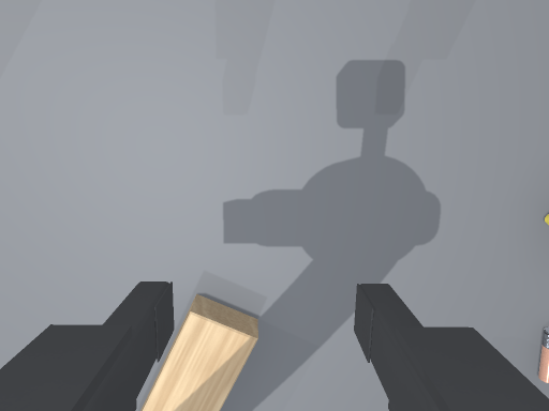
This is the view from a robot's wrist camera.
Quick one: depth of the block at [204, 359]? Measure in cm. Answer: 25
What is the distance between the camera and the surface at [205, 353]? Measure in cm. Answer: 25
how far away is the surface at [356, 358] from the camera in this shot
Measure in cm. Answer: 28
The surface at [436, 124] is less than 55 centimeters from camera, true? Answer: Yes.
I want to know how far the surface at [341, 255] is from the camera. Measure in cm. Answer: 26
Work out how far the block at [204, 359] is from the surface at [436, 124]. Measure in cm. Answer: 23
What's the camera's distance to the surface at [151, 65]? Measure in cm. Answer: 23
